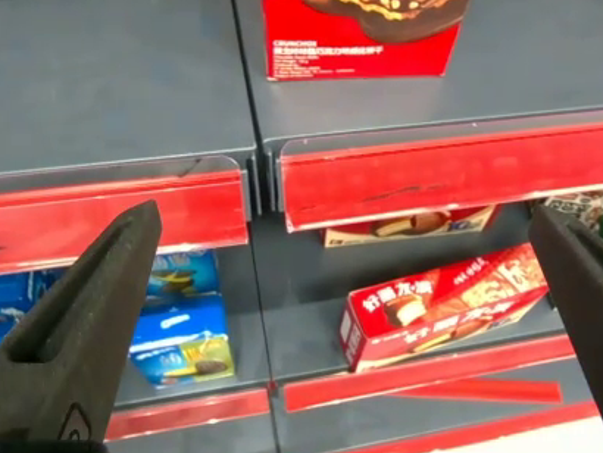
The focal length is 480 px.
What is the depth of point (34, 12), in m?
0.276
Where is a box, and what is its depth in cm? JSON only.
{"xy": [361, 22], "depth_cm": 23.4}
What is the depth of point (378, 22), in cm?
23.5
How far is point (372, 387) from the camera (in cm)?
62.1
